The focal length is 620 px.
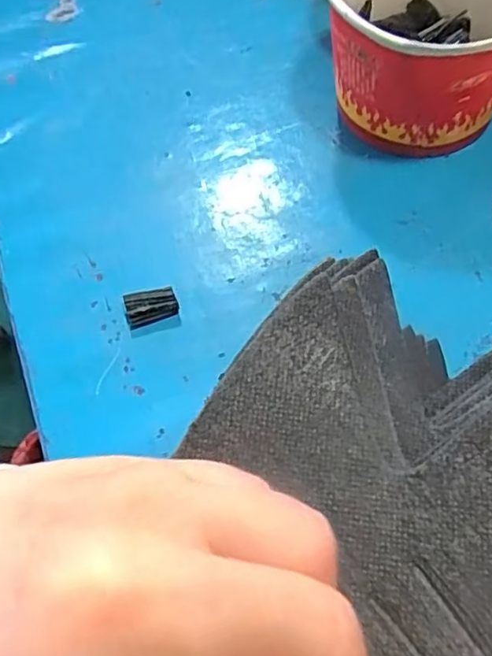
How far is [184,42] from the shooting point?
0.418 metres

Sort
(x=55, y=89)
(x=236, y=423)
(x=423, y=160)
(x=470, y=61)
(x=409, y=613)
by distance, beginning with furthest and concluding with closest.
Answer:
1. (x=55, y=89)
2. (x=423, y=160)
3. (x=470, y=61)
4. (x=236, y=423)
5. (x=409, y=613)

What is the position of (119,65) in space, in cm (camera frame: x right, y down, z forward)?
(-8.2, -17.0, 41.0)

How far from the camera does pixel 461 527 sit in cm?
15.9

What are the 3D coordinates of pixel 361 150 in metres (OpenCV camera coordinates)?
(0.070, -0.107, 0.372)

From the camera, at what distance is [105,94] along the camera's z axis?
0.398m

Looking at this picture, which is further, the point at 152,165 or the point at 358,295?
the point at 152,165

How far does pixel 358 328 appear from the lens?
19.0 cm

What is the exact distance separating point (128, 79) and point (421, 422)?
0.315 meters

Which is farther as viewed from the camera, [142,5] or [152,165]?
[142,5]

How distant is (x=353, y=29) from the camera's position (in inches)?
12.19

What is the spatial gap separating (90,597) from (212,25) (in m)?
0.408

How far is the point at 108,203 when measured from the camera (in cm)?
35.9

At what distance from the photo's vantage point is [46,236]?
35.2cm

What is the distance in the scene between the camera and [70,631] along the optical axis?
10.4 cm

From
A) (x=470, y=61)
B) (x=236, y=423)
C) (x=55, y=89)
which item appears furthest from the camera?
(x=55, y=89)

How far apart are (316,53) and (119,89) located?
132mm

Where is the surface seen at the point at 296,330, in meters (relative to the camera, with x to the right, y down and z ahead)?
(0.015, 0.001, 0.183)

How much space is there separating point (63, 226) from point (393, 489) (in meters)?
0.256

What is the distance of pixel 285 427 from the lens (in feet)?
0.575

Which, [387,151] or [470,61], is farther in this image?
[387,151]

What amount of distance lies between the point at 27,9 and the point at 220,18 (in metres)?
0.134

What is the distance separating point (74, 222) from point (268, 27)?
19.9cm
